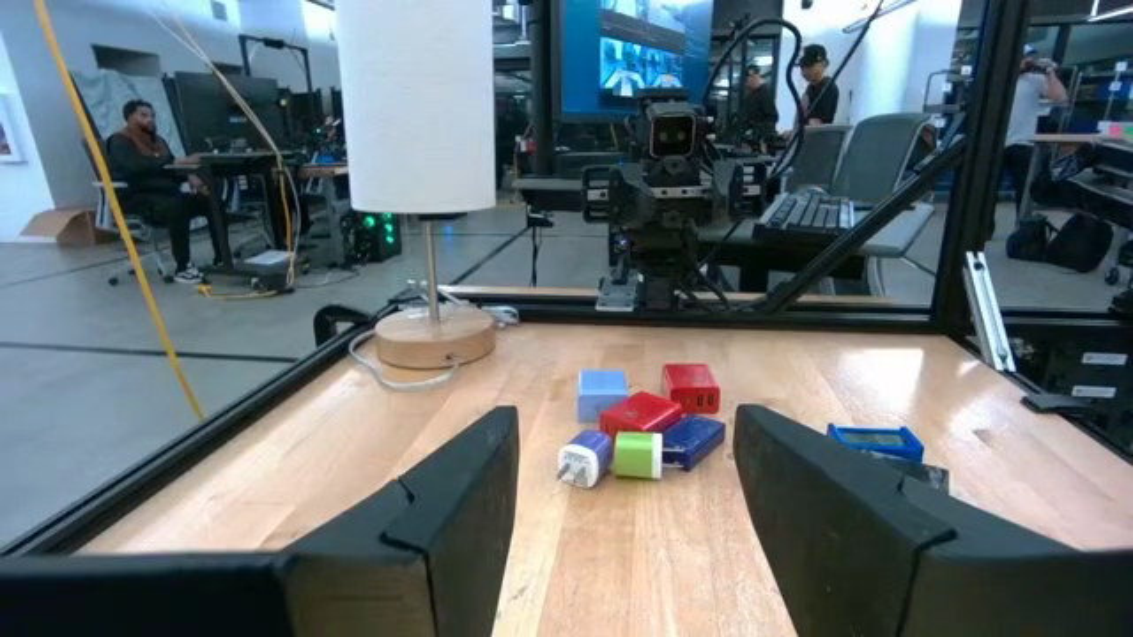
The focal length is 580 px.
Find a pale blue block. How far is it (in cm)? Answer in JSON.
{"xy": [604, 386], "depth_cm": 51.5}
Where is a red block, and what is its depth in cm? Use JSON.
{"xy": [647, 414], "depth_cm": 46.5}
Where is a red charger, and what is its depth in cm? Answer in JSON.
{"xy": [691, 388], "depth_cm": 50.7}
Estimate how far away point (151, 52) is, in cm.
458.9
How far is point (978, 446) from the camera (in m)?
0.461
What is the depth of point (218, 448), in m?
0.477
